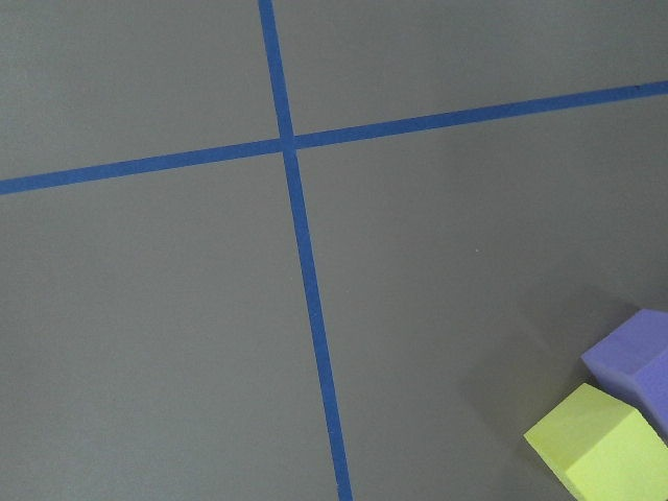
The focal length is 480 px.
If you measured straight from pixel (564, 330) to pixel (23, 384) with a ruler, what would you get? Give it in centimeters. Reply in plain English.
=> From pixel (564, 330) to pixel (23, 384) it is 40.0 cm.
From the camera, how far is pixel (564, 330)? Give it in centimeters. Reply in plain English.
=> The depth of pixel (564, 330) is 36.6 cm.
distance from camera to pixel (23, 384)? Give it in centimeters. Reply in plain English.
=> The camera's distance to pixel (23, 384) comes out to 34.7 cm.
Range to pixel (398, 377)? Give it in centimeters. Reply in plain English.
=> The range from the camera to pixel (398, 377) is 36.1 cm.
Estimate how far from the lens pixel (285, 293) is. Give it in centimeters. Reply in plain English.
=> From the lens, pixel (285, 293) is about 35.5 cm away.
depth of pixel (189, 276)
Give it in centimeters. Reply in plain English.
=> Pixel (189, 276) sits 35.0 cm from the camera.
